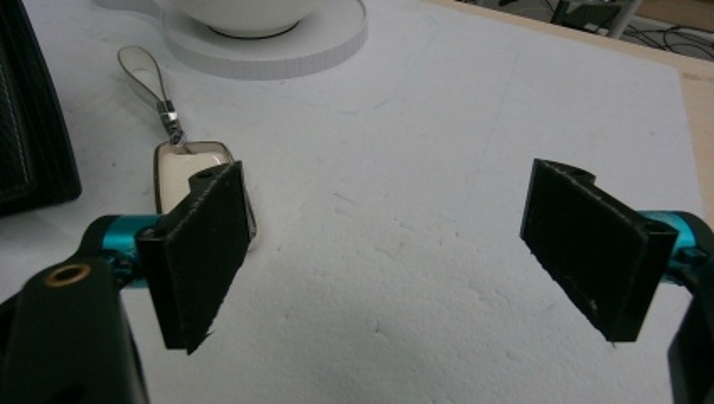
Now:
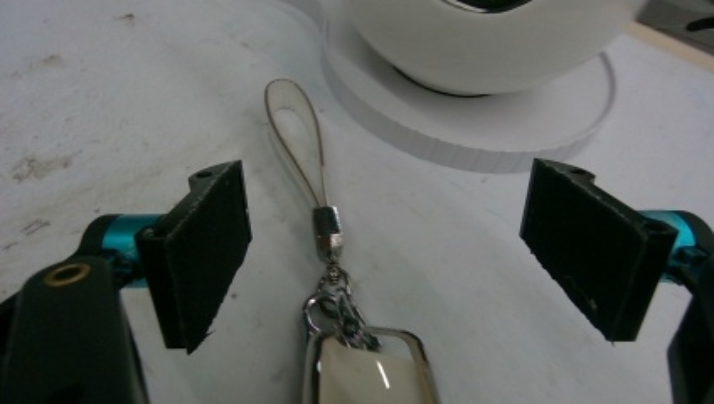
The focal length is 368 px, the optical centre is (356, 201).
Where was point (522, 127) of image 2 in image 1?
[302, 46]
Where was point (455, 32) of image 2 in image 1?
out of view
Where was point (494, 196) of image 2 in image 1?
[289, 88]
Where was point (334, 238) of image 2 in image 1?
[170, 114]
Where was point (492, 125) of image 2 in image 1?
[281, 48]
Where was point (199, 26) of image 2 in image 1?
[64, 34]
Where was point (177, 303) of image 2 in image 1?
on the gripper
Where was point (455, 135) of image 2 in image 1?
[255, 57]
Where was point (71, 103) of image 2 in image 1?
out of view
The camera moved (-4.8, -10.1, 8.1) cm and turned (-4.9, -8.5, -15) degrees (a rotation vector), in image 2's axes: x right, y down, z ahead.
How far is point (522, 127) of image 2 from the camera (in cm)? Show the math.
In image 1: (302, 46)
Lens distortion: small
Corrected for the turn = (302, 46) rotated by (4.9, 8.5, 15) degrees = (403, 6)
Parallax in y = 6 - 127 = -121 px
Pixels from centre = 6 - 201 = -195 px
Depth = (focal length * move down - pixels from centre * move ahead) / parallax = (368 * (-10.1) - (-195) * 8.1) / (-121) = (-3716.8 - (-1579.5)) / (-121) = -2137.3 / (-121) = 17.7 cm
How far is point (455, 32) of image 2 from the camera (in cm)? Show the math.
In image 1: out of view, so can't triangulate
Estimated depth: about 13.1 cm
